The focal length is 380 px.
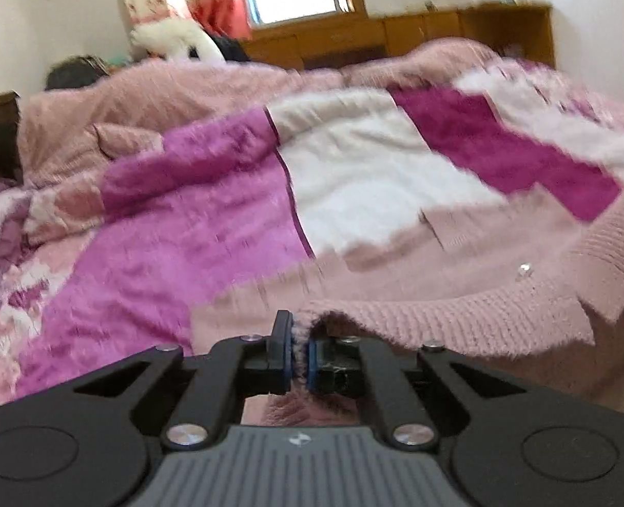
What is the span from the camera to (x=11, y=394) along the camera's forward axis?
1.099 ft

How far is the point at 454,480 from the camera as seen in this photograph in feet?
0.165

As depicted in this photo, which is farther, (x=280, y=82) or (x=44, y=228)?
(x=280, y=82)

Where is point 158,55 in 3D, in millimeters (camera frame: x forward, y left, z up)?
(2092, 990, 1269)

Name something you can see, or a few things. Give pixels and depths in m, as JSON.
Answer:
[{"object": "small dusty-pink knitted cardigan", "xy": [471, 263], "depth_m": 0.380}]

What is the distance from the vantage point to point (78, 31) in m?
2.076

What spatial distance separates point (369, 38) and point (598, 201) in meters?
2.266

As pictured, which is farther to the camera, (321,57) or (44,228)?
(321,57)

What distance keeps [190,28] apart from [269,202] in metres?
2.063

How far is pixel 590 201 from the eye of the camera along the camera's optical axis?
0.417m

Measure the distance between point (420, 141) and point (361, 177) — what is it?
0.174 metres

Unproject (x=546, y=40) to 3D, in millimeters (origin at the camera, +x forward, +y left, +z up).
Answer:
(1697, -1410, 1234)

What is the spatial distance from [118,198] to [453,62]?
98.9 cm

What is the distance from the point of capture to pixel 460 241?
1.388 feet

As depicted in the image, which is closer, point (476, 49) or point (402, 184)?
point (402, 184)

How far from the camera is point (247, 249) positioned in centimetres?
52.7

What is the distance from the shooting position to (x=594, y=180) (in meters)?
0.453

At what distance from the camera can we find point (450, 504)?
1.75 inches
